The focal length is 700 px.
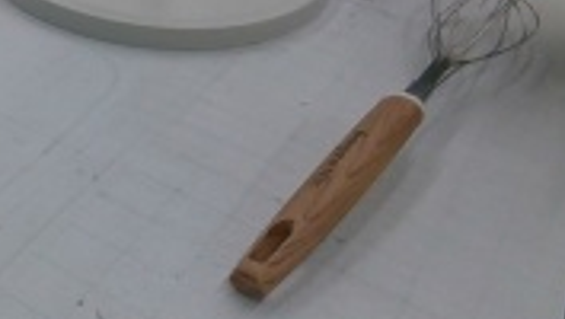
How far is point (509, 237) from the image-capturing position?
0.301m

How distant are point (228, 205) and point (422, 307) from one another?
0.270ft

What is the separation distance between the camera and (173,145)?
0.299 meters

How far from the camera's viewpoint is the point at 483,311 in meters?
0.267

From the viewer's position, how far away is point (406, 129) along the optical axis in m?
0.305

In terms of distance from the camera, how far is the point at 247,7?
0.376m

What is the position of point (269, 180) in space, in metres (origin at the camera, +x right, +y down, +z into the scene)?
(-0.006, 0.009, 0.295)

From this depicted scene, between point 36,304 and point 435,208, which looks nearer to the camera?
point 36,304

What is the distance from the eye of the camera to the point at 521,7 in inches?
18.42

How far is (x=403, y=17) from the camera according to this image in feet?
1.400

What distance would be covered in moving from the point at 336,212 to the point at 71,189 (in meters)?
0.102

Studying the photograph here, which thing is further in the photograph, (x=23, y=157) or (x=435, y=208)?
(x=435, y=208)

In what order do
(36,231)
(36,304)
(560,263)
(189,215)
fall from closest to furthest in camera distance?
(36,304) → (36,231) → (189,215) → (560,263)

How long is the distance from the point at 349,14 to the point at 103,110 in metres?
0.171

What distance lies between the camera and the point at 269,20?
0.372 meters

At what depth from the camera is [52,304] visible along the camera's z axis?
223 millimetres

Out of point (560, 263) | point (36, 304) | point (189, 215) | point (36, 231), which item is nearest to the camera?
point (36, 304)

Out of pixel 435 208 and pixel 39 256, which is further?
pixel 435 208

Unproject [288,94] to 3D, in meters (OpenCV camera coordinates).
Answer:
(0.001, -0.031, 0.345)

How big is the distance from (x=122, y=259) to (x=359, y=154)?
0.335ft

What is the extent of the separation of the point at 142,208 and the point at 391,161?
0.338 ft

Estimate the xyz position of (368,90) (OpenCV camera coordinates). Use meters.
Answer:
(0.040, -0.033, 0.362)

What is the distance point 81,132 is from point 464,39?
23.1 cm
